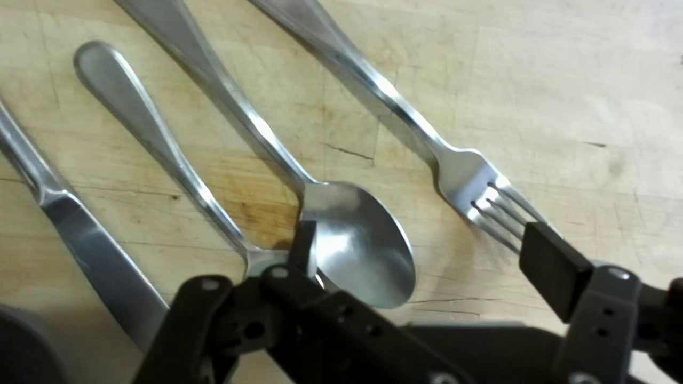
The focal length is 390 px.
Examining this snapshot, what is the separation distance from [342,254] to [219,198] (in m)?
0.062

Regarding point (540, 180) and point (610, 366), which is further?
point (540, 180)

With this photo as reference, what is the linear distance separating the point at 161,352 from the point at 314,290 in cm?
3.8

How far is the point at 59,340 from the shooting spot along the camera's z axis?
18.0cm

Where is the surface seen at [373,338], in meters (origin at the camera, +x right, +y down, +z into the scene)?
(0.006, 0.031, 0.082)

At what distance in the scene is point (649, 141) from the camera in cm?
19.8

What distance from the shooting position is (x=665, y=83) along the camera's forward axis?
0.194 meters

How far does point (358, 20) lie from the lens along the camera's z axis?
174 mm

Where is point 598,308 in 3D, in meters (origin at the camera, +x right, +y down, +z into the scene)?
(0.060, 0.027, 0.092)

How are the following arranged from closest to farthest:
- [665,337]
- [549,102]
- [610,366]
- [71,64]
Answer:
[610,366], [665,337], [71,64], [549,102]

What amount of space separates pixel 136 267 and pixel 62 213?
3.8 centimetres

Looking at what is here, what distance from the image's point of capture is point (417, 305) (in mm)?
198

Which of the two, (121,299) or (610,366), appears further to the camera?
(121,299)

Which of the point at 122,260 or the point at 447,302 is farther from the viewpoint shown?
the point at 447,302

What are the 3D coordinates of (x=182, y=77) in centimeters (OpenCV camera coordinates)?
(-7.0, -5.0, 16.9)

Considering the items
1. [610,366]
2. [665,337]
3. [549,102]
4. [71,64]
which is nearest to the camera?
[610,366]

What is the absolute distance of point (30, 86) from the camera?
16.3cm

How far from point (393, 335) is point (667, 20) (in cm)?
21.2

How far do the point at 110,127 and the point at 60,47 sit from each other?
0.037 meters

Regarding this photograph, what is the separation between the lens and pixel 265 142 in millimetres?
176

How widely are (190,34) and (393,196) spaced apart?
0.114m

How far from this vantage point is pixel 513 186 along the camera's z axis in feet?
0.634

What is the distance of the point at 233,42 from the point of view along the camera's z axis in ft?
0.556
